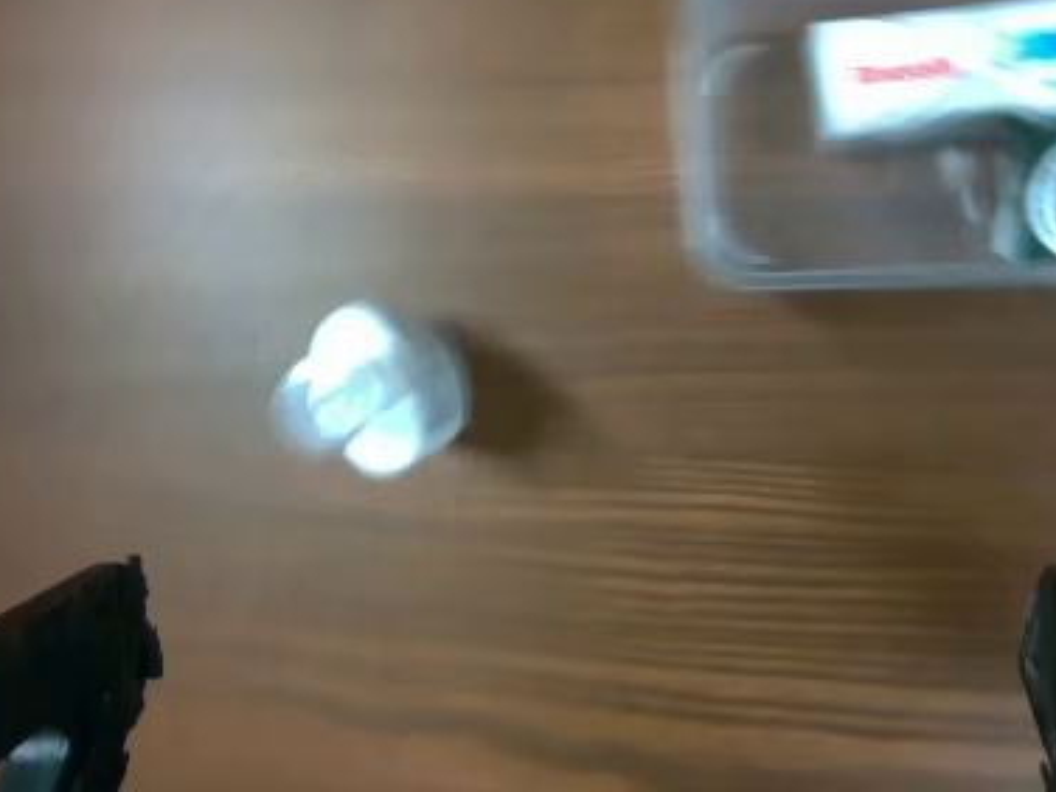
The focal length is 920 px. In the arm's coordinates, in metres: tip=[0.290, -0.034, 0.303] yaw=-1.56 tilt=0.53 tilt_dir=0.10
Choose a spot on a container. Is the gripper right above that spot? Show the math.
Container: at (810, 217)
Going straight down, the gripper lands at: (625, 415)
Error right in the picture ≈ 0.082 m
Error up in the picture ≈ 0.089 m
Picture right, in the arm's axes = (cos(yaw), sin(yaw)) = (cos(-1.56), sin(-1.56)) = (0.011, -1.000)
Picture up, in the arm's axes = (-sin(yaw), cos(yaw)) = (1.000, 0.011)
Move = error right × picture right + error up × picture up = 0.082 × (0.011, -1.000) + 0.089 × (1.000, 0.011) = (0.090, -0.081) m
Goal = tip + move = (0.290, -0.034) + (0.090, -0.081) = (0.380, -0.115) m
Distance to move = √(0.090² + (-0.081)²) = 0.121 m
Lined up (within 0.02 m)? 0.121 ≥ 0.02, so no
